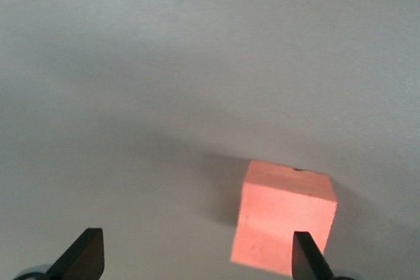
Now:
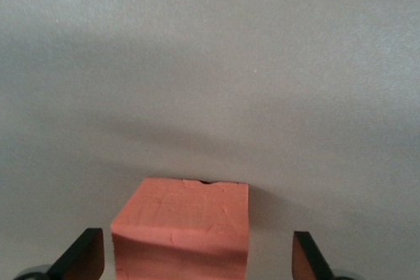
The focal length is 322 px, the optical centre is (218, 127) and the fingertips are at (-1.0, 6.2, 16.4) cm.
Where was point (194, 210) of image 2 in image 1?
[295, 184]
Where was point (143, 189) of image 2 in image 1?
[253, 166]
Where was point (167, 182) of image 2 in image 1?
[268, 165]
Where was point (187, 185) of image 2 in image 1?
[283, 168]
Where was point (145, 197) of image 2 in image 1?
[258, 171]
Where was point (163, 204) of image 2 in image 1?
[272, 177]
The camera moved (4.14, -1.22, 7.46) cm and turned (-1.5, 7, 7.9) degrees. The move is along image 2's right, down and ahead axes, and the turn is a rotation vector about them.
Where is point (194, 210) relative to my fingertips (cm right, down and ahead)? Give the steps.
Match in image 1: (295, 184)
Lens distortion: small
Corrected for the turn = (295, 184) rotated by (1.5, -7, -7.9) degrees = (261, 166)
Shift in x = 261 − 194 = 67 px
Pixels from centre = 261 − 218 = 43 px
Depth = (focal length × move right − pixels from centre × move ahead) ÷ shift = (322 × 4.14 − 43 × 7.46) ÷ 67 = (1333.08 − 320.78) ÷ 67 = 1012.3 ÷ 67 = 15.1 cm
Right of the camera = (x − centre x) × depth ÷ focal length = (194 − 218) × 15.1 ÷ 322 = -1.1 cm
Down from the camera = (y − centre y) × depth ÷ focal length = (210 − 127) × 15.1 ÷ 322 = 3.9 cm
Offset = (right, down, depth) − fingertips = (-1.1, 3.9, 15.1) − (-1.0, 6.2, 16.4) = (-0.1, -2.3, -1.3) cm
If I closed now, would that point be between the fingertips? no
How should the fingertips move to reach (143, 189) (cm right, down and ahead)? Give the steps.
Match in image 1: (253, 166)
Lens distortion: small
Corrected for the turn = (253, 166) rotated by (1.5, -7, -7.9) degrees = (218, 155)
Shift in x = 218 − 143 = 75 px
Pixels from centre = 218 − 218 = 0 px
Depth = (focal length × move right − pixels from centre × move ahead) ÷ shift = (322 × 4.14 − 0 × 7.46) ÷ 75 = (1333.08 − 0) ÷ 75 = 1333.08 ÷ 75 = 17.8 cm
Right of the camera = (x − centre x) × depth ÷ focal length = (143 − 218) × 17.8 ÷ 322 = -4.1 cm
Down from the camera = (y − centre y) × depth ÷ focal length = (189 − 127) × 17.8 ÷ 322 = 3.4 cm
Offset = (right, down, depth) − fingertips = (-4.1, 3.4, 17.8) − (-1.0, 6.2, 16.4) = (-3.1, -2.8, 1.4) cm
If I closed now, would that point be between the fingertips? no
